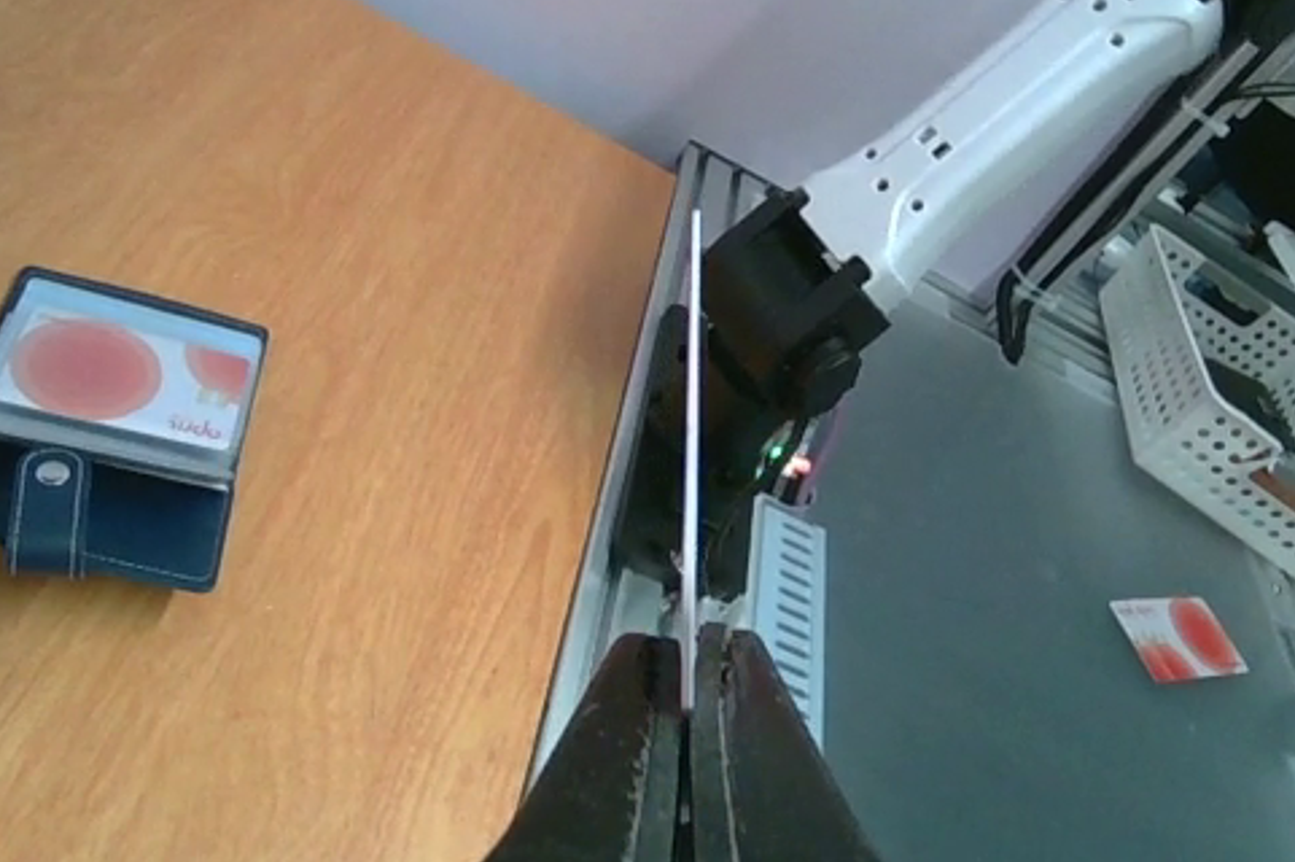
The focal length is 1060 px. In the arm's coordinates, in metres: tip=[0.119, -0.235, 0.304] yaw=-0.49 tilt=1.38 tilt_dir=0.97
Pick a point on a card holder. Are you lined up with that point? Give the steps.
Card holder: pixel (74, 513)
Going straight down, the gripper lands: below the picture
Gap right in the picture ~ -0.095 m
Gap up in the picture ~ 0.170 m
Picture right, in the arm's axes = (cos(yaw), sin(yaw)) = (cos(-0.49), sin(-0.49)) = (0.882, -0.471)
Picture up, in the arm's axes = (-sin(yaw), cos(yaw)) = (0.471, 0.882)
Move = gap right * picture right + gap up * picture up = -0.095 * (0.882, -0.471) + 0.170 * (0.471, 0.882) = (-0.004, 0.195) m
New position = tip + move = (0.119, -0.235) + (-0.004, 0.195) = (0.115, -0.040) m
Distance to move = sqrt((-0.004)**2 + 0.195**2) = 0.195 m
Lined up (within 0.02 m)? 0.195 >= 0.02, so no
